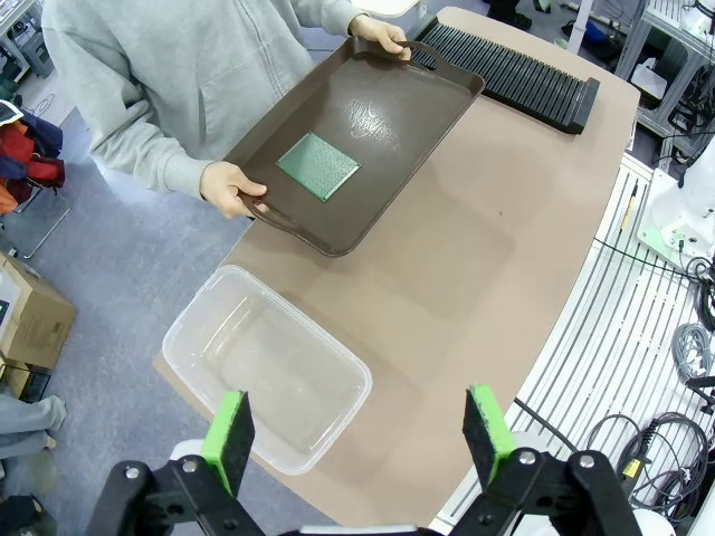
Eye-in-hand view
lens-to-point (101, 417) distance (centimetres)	156
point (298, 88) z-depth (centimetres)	66
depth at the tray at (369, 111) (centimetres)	64
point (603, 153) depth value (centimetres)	75
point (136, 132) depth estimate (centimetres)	59
